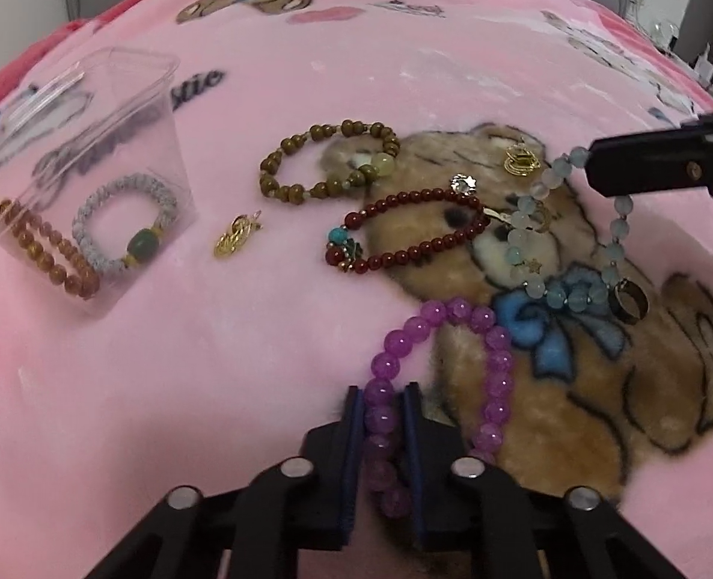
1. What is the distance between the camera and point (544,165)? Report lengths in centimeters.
18.3
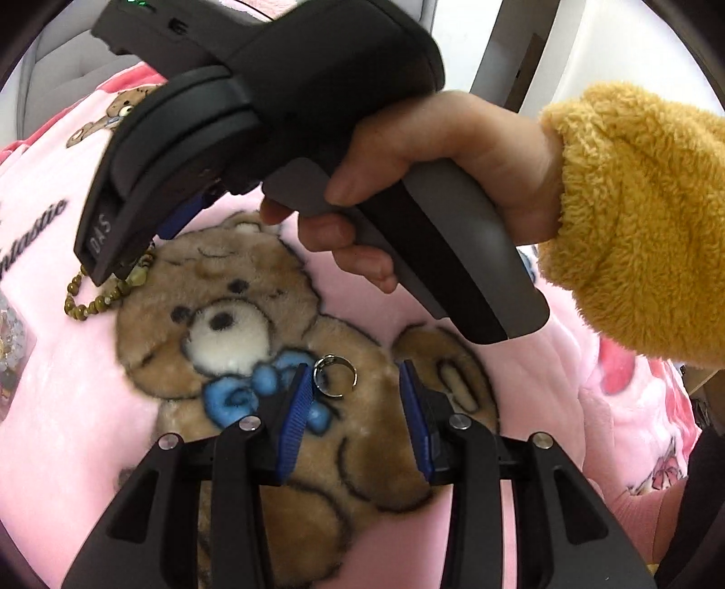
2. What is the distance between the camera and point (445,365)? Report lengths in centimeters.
13.9
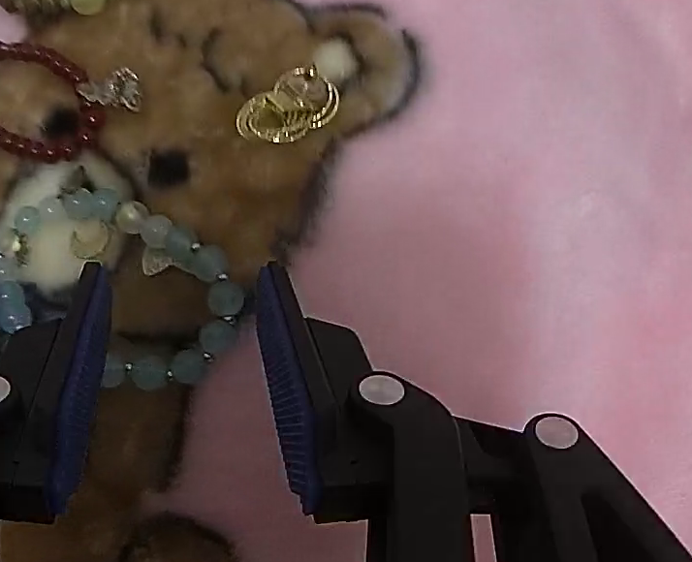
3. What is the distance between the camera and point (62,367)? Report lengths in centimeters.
8.0
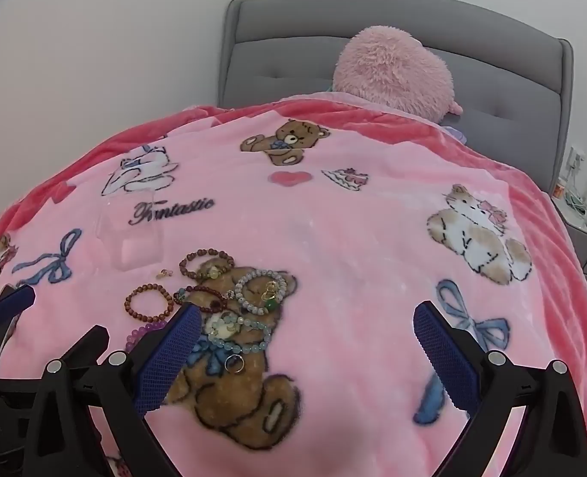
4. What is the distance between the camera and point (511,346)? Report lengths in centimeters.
22.1
